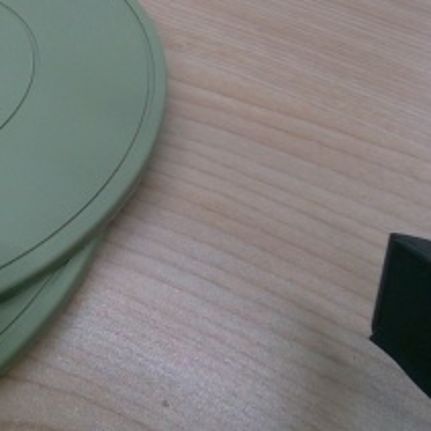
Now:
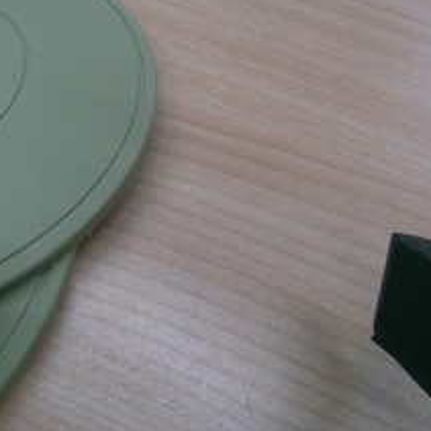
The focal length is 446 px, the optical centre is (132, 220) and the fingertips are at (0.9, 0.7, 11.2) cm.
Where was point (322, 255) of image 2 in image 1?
[343, 219]
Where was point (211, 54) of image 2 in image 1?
[240, 29]
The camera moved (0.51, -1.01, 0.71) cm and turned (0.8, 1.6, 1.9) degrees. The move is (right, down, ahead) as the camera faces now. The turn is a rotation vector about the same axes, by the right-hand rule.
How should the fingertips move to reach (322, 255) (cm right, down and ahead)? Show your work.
Same point in image 1: (343, 219)
Lens distortion: small
Without the rotation = (343, 219) rotated by (-0.8, -1.6, -1.9) degrees = (328, 218)
Shift in y = 218 - 255 = -37 px
Pixels from centre = 218 - 220 = -2 px
Depth = (focal length * move down - pixels from centre * move ahead) / shift = (446 * (-1.01) - (-2) * 0.71) / (-37) = (-450.46 - (-1.42)) / (-37) = -449.04 / (-37) = 12.1 cm
Right of the camera = (x - centre x) * depth / focal length = (322 - 132) * 12.1 / 446 = 5.2 cm
Down from the camera = (y - centre y) * depth / focal length = (255 - 220) * 12.1 / 446 = 0.9 cm
Offset = (right, down, depth) - fingertips = (5.2, 0.9, 12.1) - (0.9, 0.7, 11.2) = (4.3, 0.2, 0.9) cm
Between the fingers? maybe
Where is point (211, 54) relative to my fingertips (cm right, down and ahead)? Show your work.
Same point in image 1: (240, 29)
Lens distortion: small
Without the rotation = (240, 29) rotated by (-0.8, -1.6, -1.9) degrees = (220, 34)
Shift in y = 34 - 54 = -20 px
Pixels from centre = 34 - 220 = -186 px
Depth = (focal length * move down - pixels from centre * move ahead) / shift = (446 * (-1.01) - (-186) * 0.71) / (-20) = (-450.46 - (-132.06)) / (-20) = -318.4 / (-20) = 15.9 cm
Right of the camera = (x - centre x) * depth / focal length = (211 - 132) * 15.9 / 446 = 2.8 cm
Down from the camera = (y - centre y) * depth / focal length = (54 - 220) * 15.9 / 446 = -5.9 cm
Offset = (right, down, depth) - fingertips = (2.8, -5.9, 15.9) - (0.9, 0.7, 11.2) = (1.9, -6.6, 4.7) cm
Between the fingers? no
